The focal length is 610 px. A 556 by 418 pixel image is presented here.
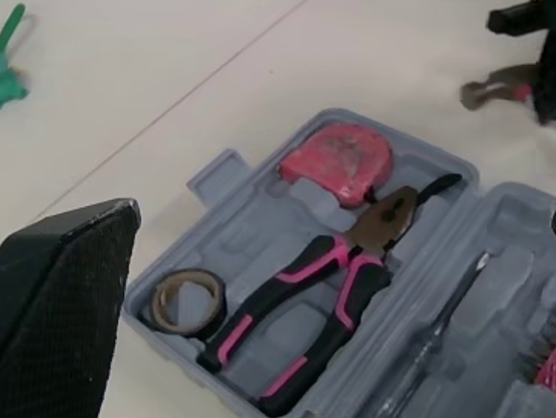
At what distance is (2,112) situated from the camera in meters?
0.488

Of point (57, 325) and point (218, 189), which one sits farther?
point (218, 189)

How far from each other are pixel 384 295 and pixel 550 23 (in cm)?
19.0

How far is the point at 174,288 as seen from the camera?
344 millimetres

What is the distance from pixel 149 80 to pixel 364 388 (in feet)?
1.036

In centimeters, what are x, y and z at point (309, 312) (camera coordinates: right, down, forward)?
(1.7, 5.5, 32.5)

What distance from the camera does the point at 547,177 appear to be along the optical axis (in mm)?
377

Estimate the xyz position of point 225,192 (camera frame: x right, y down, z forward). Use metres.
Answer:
(-0.032, -0.010, 0.372)

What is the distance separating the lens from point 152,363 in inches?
12.74

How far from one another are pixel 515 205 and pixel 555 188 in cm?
4.2

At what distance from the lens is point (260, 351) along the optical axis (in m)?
0.314

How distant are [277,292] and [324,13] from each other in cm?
30.5

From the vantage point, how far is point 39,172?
43.6cm

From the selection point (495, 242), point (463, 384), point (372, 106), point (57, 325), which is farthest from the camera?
point (372, 106)

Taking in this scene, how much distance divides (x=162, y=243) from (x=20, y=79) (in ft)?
0.797

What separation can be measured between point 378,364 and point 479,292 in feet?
0.226

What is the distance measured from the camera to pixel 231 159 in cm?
37.8

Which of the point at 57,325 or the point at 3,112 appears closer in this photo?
the point at 57,325

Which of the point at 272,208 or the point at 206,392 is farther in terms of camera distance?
the point at 272,208

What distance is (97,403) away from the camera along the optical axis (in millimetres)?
85

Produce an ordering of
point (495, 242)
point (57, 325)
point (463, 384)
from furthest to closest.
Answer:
point (495, 242), point (463, 384), point (57, 325)

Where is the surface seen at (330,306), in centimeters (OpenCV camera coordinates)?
(2.8, 5.1, 32.5)

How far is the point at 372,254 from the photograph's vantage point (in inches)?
13.24
